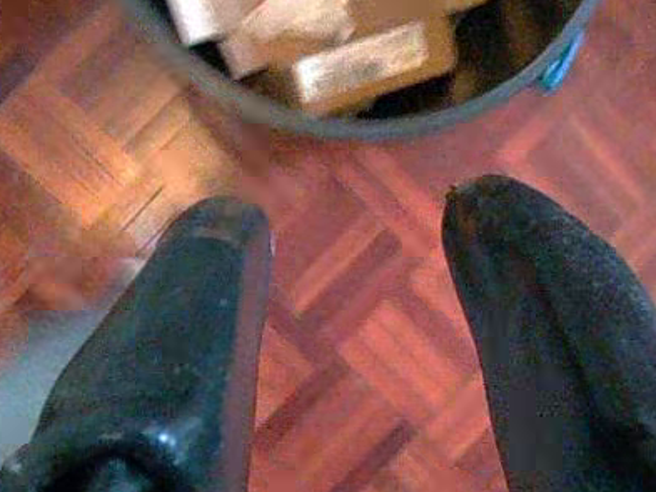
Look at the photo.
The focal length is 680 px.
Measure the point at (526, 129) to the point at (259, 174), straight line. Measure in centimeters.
Approximately 27.3 cm.
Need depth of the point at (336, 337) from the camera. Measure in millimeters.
Around 683 mm.
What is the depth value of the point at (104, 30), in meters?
Approximately 0.635 m.
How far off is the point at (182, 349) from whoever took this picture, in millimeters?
That's 62 mm.
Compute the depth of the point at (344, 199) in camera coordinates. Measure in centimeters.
About 67.1 cm.
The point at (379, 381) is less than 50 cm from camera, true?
no
